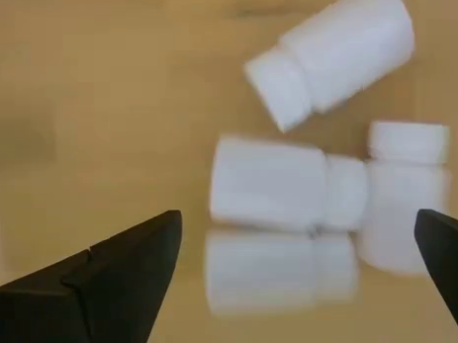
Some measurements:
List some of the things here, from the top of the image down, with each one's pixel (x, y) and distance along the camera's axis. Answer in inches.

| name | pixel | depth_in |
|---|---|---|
| white plastic bottle | [407, 174] | 5.6 |
| white plastic bottle | [271, 185] | 5.6 |
| white plastic bottle | [266, 272] | 5.8 |

